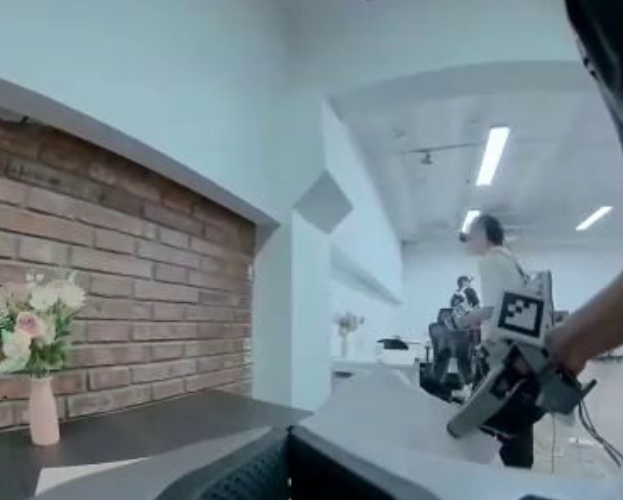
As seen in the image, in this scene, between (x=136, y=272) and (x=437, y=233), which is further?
(x=437, y=233)

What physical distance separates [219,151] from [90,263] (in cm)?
52.3

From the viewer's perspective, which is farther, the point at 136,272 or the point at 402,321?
the point at 402,321

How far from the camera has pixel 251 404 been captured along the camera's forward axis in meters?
0.641

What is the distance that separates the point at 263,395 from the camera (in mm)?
932

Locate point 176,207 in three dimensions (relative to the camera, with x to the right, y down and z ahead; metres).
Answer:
(-0.433, -0.153, 0.783)

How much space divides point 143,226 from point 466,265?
5.895m

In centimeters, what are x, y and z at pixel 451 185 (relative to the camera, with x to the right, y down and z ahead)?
(229.6, -113.0, 408.3)

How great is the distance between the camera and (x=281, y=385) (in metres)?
0.914

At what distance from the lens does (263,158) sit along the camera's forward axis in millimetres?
1064

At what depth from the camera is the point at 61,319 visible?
29.6cm

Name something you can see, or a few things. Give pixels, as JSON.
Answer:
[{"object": "raised paper", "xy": [385, 399]}]

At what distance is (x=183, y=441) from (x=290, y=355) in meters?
0.588

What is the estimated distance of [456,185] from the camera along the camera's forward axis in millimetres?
4072

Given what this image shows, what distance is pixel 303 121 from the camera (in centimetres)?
118.9

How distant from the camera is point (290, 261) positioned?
3.434 ft

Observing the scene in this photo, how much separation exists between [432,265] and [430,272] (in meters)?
0.155

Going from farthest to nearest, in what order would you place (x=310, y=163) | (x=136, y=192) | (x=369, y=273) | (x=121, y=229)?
1. (x=369, y=273)
2. (x=310, y=163)
3. (x=136, y=192)
4. (x=121, y=229)
